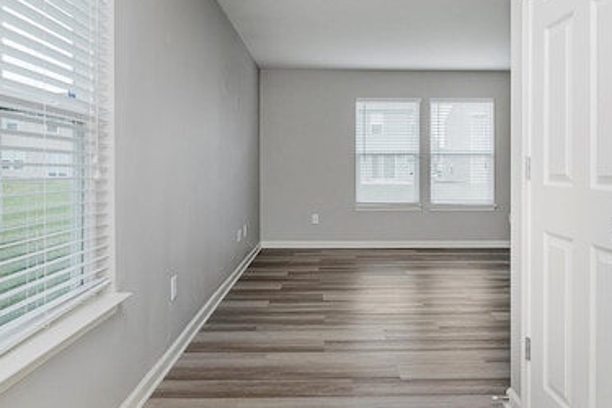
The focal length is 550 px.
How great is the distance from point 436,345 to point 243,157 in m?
3.36

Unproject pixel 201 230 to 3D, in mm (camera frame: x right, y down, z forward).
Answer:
(-725, 179, 3939)

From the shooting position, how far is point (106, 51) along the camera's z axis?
7.14 feet

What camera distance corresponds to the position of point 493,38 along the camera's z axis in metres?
5.39

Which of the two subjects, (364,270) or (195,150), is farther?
(364,270)

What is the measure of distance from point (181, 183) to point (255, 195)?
3.75m

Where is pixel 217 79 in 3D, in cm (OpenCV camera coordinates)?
(-72, -103, 451)

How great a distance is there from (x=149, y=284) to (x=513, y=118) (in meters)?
1.88

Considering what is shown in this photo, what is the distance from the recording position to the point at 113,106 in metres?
2.22

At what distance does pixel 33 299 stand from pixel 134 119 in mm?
990

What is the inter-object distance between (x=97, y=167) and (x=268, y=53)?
4535 mm

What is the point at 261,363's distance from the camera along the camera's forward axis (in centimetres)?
320

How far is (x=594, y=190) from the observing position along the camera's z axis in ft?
5.60

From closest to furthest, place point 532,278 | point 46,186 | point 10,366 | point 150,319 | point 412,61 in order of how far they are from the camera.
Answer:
point 10,366 → point 46,186 → point 532,278 → point 150,319 → point 412,61

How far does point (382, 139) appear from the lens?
7.50 m

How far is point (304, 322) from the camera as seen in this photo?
405cm

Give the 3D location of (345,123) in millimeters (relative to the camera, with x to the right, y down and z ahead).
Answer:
(540, -1113, 7466)

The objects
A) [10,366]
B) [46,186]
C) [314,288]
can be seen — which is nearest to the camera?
[10,366]

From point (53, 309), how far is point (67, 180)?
1.41 feet

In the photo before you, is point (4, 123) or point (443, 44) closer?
point (4, 123)

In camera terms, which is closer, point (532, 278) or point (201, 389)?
point (532, 278)

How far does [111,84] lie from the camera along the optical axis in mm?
2203

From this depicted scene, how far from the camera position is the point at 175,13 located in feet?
10.2
